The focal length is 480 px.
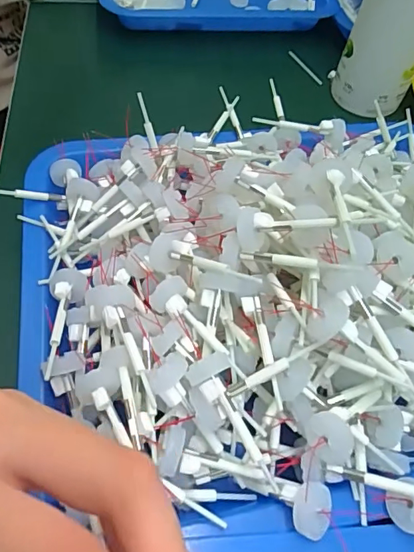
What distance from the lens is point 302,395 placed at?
237mm

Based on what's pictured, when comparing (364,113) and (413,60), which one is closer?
(413,60)

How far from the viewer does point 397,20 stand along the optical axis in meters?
0.377

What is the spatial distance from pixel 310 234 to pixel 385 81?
26.1 centimetres

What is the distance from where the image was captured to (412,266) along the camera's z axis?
25.4cm

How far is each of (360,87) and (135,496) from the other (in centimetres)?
41.0

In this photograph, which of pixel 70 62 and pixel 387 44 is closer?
pixel 387 44

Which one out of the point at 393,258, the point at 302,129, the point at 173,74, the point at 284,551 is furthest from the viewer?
the point at 173,74

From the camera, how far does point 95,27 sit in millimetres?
506

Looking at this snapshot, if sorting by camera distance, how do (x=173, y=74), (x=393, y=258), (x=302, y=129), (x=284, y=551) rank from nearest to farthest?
(x=284, y=551) → (x=393, y=258) → (x=302, y=129) → (x=173, y=74)

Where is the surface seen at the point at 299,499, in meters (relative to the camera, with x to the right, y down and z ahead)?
(0.039, 0.093, 0.222)

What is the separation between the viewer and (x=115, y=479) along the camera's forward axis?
135mm

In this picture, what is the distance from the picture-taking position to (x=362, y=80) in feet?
1.403

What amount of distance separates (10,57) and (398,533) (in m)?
0.792

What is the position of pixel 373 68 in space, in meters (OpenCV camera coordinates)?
(0.149, -0.187, 0.415)

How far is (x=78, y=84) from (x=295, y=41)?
0.819 ft

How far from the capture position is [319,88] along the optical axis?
475 mm

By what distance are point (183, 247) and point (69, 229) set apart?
0.084 metres

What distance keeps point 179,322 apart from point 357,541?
12.0cm

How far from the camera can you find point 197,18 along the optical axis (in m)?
0.477

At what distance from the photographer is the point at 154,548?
135 millimetres

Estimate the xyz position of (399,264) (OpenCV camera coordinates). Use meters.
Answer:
(0.098, -0.007, 0.252)

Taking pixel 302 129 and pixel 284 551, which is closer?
pixel 284 551
